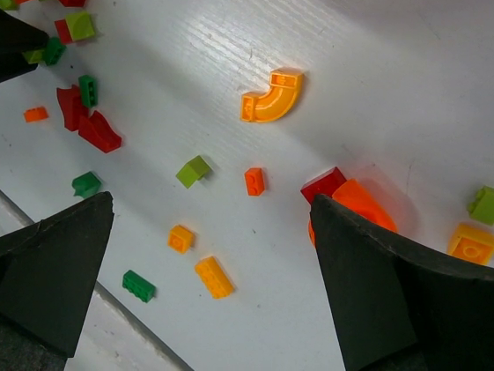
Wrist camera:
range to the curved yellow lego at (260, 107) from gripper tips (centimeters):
7.6
